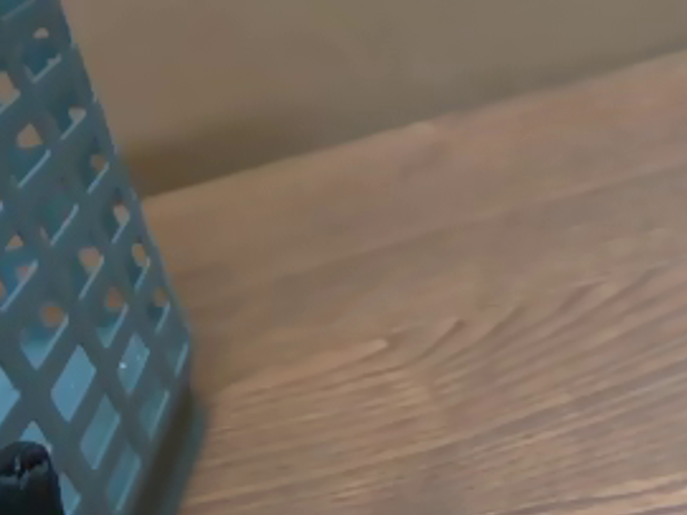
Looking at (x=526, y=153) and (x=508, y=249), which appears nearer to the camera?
(x=508, y=249)

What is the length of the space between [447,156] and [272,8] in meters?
0.18

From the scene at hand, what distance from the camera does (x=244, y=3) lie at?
615 mm

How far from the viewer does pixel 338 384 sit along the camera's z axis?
1.318 ft

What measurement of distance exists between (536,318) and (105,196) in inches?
7.76

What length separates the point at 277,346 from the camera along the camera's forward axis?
17.61 inches

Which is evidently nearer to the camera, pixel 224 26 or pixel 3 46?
pixel 3 46

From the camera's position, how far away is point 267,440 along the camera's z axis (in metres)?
0.39

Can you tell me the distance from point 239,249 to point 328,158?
114mm

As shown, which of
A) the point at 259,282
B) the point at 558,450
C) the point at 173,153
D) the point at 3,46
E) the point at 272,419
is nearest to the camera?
the point at 3,46

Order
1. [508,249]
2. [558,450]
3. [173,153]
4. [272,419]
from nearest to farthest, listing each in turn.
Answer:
[558,450] → [272,419] → [508,249] → [173,153]

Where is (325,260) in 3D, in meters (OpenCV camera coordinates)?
(-0.009, 0.001, 0.502)

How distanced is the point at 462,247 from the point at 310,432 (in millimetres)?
141

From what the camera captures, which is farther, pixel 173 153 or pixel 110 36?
pixel 173 153

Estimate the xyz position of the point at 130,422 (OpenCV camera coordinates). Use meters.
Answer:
(-0.080, 0.063, 0.341)

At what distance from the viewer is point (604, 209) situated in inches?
17.30

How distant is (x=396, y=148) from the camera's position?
0.60 meters

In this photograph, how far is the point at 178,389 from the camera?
0.39 metres

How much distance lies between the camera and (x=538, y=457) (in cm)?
31.8

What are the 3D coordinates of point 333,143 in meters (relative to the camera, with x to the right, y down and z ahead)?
(-0.006, -0.092, 0.668)

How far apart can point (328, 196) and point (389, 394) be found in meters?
0.22

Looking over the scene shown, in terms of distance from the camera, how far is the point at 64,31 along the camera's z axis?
1.087 ft

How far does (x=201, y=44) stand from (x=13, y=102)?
1.174ft
